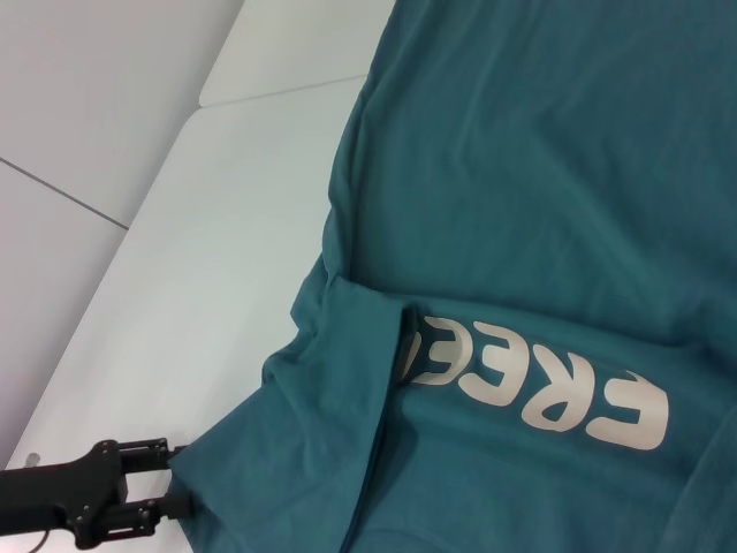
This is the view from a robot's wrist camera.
the point at column 621, row 476 camera distance = 309 mm
estimated depth of the point at column 73, row 131 = 842 mm
distance from the point at column 260, row 226 to the point at column 158, row 226 = 224 mm
larger camera distance the point at column 645, row 112 or the point at column 260, row 226 = the point at column 260, row 226
